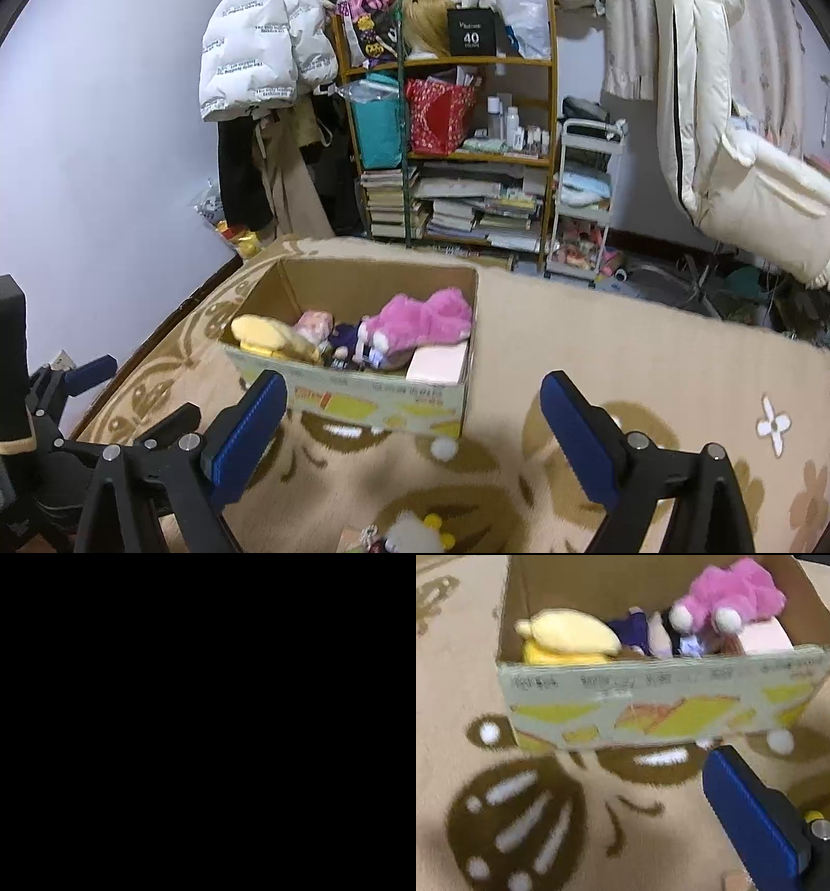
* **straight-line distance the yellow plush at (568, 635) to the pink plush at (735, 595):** 144 mm
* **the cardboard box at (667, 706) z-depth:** 261 mm
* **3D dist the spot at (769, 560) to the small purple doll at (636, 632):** 148 mm
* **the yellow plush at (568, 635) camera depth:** 212 mm
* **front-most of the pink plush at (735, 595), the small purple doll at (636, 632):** the pink plush
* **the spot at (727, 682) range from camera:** 246 mm
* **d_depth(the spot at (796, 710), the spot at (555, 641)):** 98 mm
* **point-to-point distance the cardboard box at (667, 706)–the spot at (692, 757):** 74 mm
